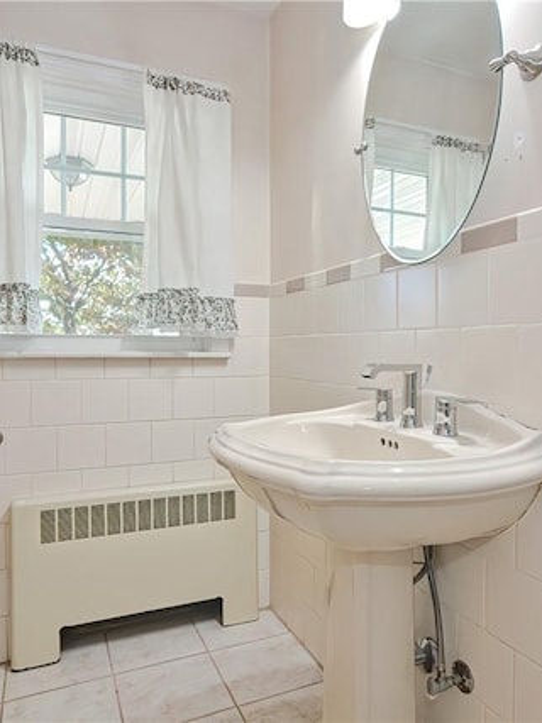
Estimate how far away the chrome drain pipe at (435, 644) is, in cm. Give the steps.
Edges: (424, 546), (470, 694)
True size ≈ 34.8 cm
Size in the image = √((470 − 424)² + (694 − 546)²) = 155 px
Focal length ≈ 560 px
Depth = focal length × true size / size in the image = 560 × 34.8 / 155 = 125.7 cm
